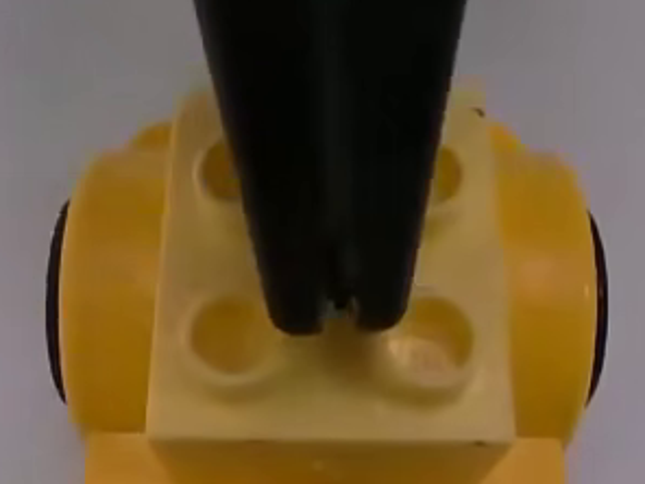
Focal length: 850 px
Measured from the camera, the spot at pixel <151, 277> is 3.4 in away.
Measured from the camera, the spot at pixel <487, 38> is 5.6 in away.
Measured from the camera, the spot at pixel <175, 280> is 3.1 in away.
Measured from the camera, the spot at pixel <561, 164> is 3.9 in away.
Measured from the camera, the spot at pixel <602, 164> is 5.2 in away.
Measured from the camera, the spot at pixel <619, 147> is 5.3 in away.
